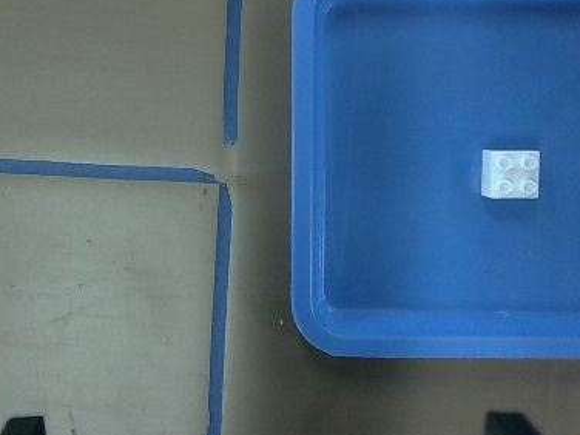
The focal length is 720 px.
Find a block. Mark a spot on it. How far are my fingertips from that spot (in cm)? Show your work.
Where the fingertips would meet: at (269, 421), depth ≈ 16.0 cm
Block: at (509, 170), depth ≈ 47.7 cm
Forward = object depth - fingertip depth = 47.7 - 16.0 = 31.7 cm
Right of the fingertips ≈ 18.5 cm
Down from the fingertips ≈ -5.4 cm
Straight-line distance = √(forward² + right² + down²) = √(31.7² + 18.5² + (-5.4)²) = 37.1 cm
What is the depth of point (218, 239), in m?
0.511
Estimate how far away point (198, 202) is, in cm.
51.0
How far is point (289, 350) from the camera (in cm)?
51.4
